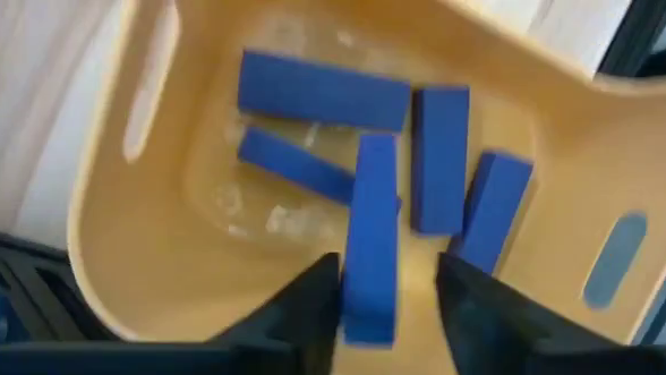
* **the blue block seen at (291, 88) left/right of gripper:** Left
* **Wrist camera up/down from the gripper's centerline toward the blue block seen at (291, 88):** Up
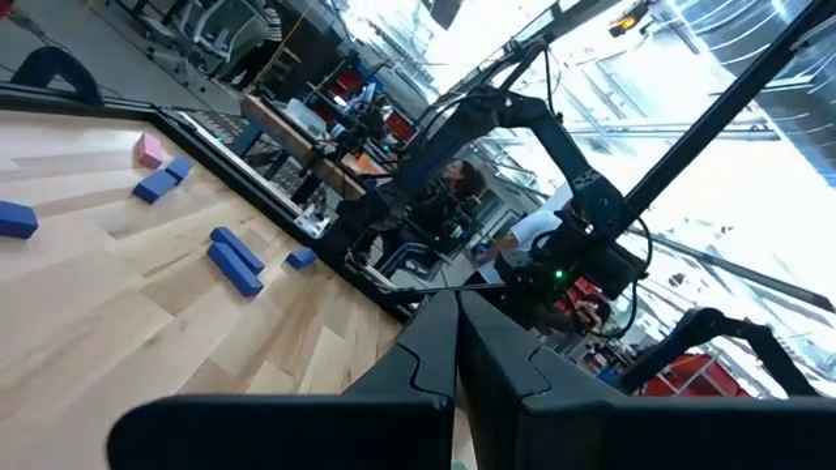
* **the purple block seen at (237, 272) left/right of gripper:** Left
